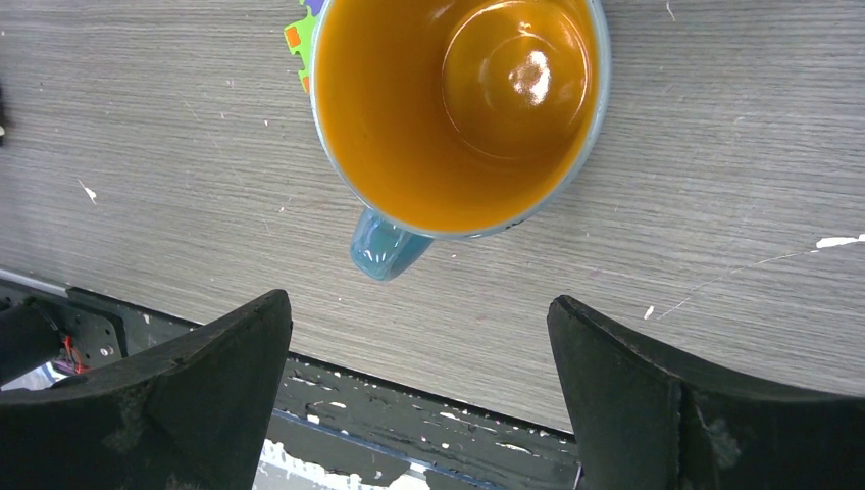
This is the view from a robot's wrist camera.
Report the distance the blue mug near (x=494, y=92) lies ahead of the fingertips along the gripper's heading. I need it in centimeters. Roughly is fine.
Moving straight along its axis, the tool tip reaches the level of the blue mug after 12 centimetres.
How far is the blue mug displaced sideways from the gripper fingers (centimeters)? Roughly is fine.
The off-center distance of the blue mug from the gripper centerline is 4 centimetres to the right.
